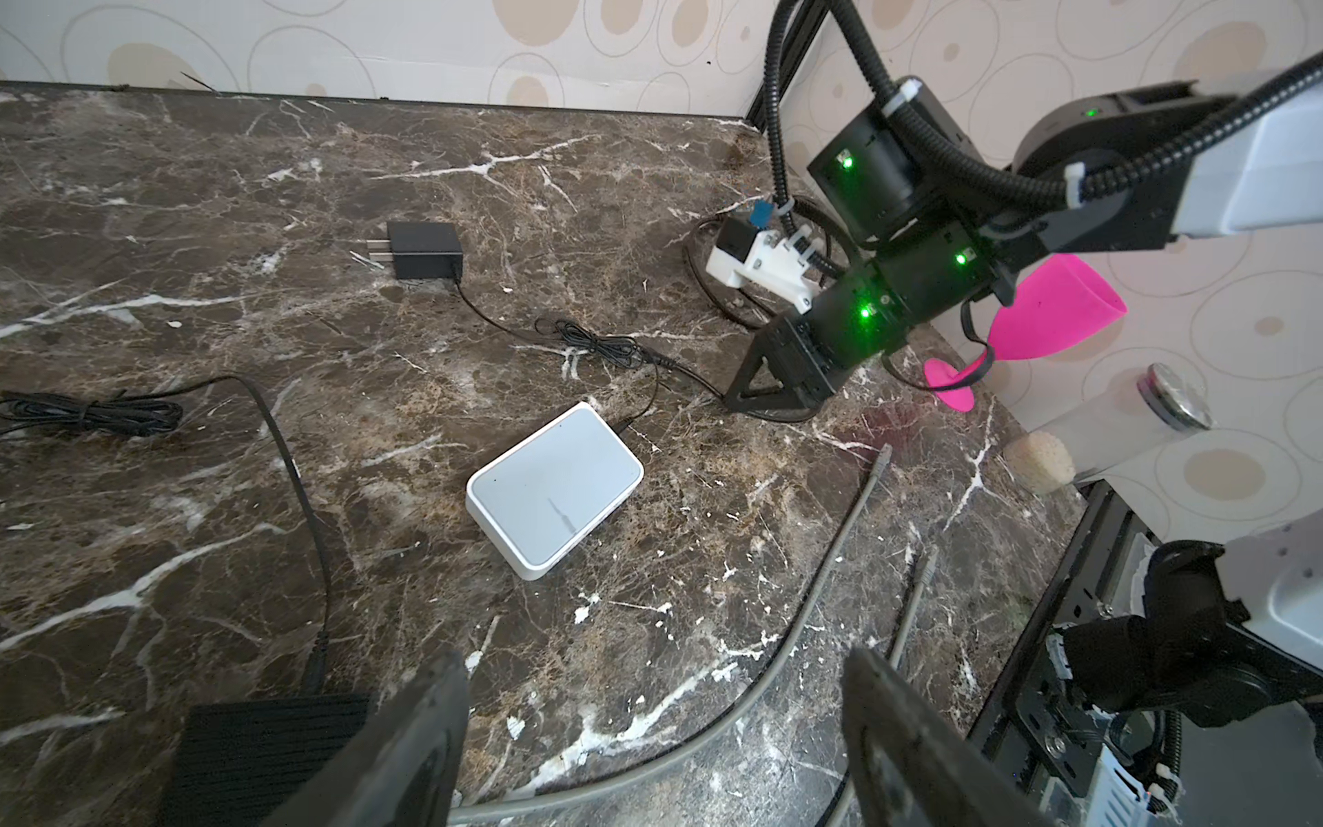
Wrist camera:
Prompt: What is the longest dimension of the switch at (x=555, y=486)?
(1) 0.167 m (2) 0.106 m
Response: 2

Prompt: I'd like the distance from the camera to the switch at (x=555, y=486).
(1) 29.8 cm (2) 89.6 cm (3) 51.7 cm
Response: 1

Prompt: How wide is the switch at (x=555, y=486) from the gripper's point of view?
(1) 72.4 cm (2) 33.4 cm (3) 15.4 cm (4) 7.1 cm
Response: 4

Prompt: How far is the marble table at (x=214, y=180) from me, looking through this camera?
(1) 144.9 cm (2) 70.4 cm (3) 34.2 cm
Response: 3

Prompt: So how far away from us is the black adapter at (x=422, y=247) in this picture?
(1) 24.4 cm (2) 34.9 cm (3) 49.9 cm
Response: 2

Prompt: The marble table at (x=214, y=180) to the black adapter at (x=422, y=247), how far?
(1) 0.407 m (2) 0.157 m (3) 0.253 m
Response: 2

